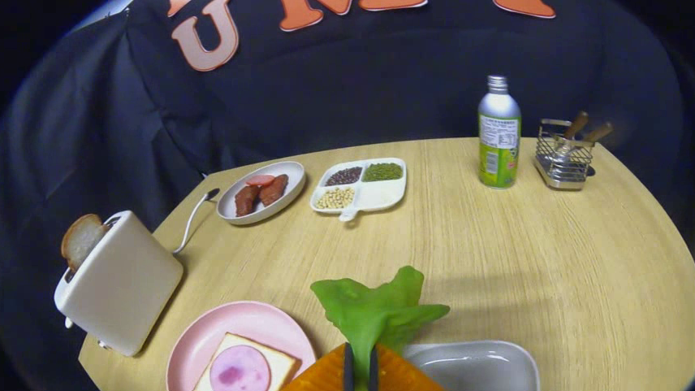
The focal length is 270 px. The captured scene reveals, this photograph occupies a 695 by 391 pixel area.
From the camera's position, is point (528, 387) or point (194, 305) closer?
point (528, 387)

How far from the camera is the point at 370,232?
371 mm

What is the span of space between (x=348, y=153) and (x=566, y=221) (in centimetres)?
48.7

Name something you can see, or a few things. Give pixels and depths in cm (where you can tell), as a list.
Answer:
- green bottle [498, 134]: 32.2 cm
- pink plate [196, 345]: 24.3 cm
- white toaster [122, 284]
- leafy greens [377, 310]
- wire caddy [564, 156]
- round wooden table [566, 276]: 21.3 cm

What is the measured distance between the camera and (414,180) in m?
0.456

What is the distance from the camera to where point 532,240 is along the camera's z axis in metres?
0.274

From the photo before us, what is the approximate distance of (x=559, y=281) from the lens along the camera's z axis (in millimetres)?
212

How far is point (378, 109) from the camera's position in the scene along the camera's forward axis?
0.674 m

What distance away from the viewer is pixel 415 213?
380mm

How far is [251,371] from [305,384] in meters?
0.163

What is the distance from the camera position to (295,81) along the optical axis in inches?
27.11

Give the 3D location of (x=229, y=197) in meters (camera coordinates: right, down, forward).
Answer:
(-0.272, -0.002, 0.575)

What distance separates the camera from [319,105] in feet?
2.364

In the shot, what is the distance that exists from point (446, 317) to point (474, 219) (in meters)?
0.168

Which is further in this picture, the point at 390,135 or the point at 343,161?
the point at 390,135

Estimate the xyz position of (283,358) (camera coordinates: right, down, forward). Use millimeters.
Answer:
(-64, 171, 200)

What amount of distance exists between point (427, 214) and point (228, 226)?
1.245ft

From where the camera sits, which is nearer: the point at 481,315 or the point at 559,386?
the point at 559,386
